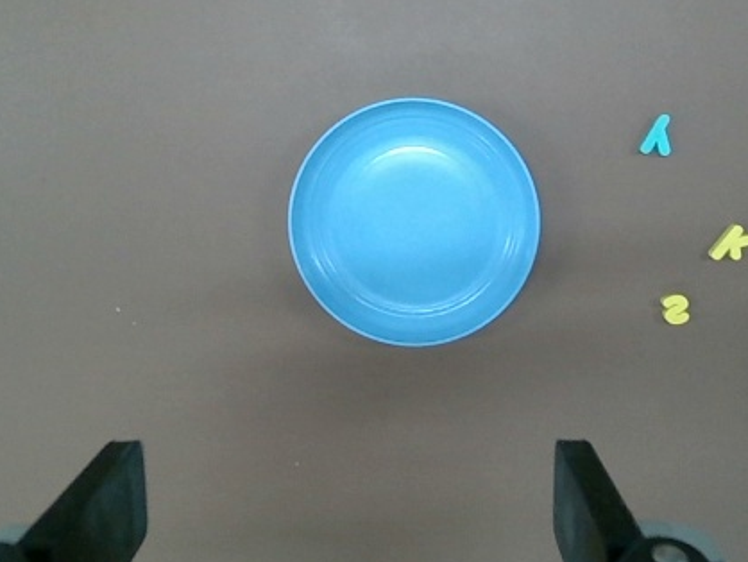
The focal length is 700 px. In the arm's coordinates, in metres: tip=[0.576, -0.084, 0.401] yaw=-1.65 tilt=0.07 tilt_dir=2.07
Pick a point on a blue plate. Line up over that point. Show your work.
Blue plate: pixel (412, 221)
Where the gripper would land: (412, 207)
Error right in the image ≈ 0.000 m
Error up in the image ≈ -0.011 m
Image right, in the arm's axes = (cos(yaw), sin(yaw)) = (cos(-1.65), sin(-1.65)) = (-0.079, -0.997)
Image up, in the arm's axes = (-sin(yaw), cos(yaw)) = (0.997, -0.079)
Move = error right · image right + error up · image up = 0.000 · (-0.079, -0.997) + (-0.011) · (0.997, -0.079) = (-0.011, 0.001) m
Target = tip + move = (0.576, -0.084) + (-0.011, 0.001) = (0.565, -0.083) m
Distance to move = √((-0.011)² + 0.001²) = 0.011 m
Lined up before the move (within 0.02 m)? 0.011 < 0.02, so yes
